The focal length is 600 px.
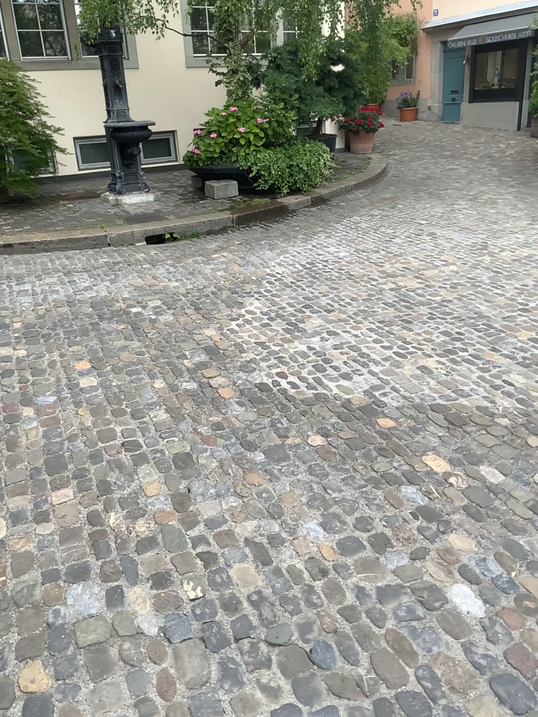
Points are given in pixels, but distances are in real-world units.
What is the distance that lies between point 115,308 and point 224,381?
1.59m

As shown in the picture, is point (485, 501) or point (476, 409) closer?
point (485, 501)

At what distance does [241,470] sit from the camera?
259 centimetres

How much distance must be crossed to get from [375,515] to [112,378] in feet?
5.92

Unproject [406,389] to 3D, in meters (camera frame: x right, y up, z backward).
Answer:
(0.75, -0.21, -3.24)

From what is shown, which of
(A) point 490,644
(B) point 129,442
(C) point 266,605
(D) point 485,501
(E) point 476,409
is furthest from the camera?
(E) point 476,409

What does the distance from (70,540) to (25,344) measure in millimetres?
2100

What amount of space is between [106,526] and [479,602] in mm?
1340

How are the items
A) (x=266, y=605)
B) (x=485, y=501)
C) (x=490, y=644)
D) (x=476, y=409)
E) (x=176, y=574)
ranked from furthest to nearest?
(x=476, y=409) > (x=485, y=501) > (x=176, y=574) > (x=266, y=605) > (x=490, y=644)

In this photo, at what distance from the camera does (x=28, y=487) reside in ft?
8.14

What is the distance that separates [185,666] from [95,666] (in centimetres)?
26

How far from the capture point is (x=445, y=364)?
11.5ft

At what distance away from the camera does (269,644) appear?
1.77 metres

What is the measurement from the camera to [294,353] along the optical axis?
12.2 ft

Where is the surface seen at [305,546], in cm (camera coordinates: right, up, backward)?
(14, -70, -215)

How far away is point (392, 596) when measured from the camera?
1.93 meters

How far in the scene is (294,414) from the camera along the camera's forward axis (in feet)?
9.91

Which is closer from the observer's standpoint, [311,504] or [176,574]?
[176,574]

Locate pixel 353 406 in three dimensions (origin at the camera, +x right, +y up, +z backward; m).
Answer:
(0.44, -0.29, -3.09)

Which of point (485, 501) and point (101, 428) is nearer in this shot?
point (485, 501)

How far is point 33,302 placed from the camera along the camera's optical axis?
4781 mm

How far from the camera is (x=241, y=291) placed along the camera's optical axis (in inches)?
191

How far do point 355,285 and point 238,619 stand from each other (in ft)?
11.2
